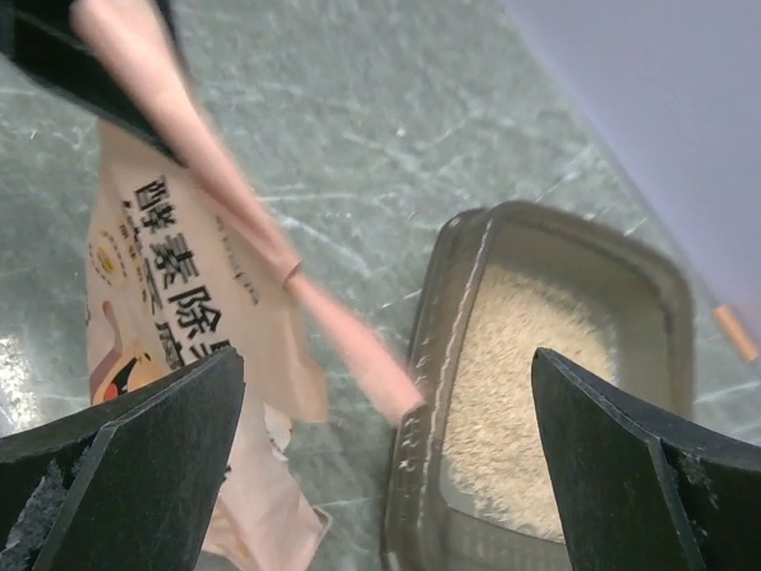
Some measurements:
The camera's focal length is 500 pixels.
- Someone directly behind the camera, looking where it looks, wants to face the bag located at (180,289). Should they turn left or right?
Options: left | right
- left
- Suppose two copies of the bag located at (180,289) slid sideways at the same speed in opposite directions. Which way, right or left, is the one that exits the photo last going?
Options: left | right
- right
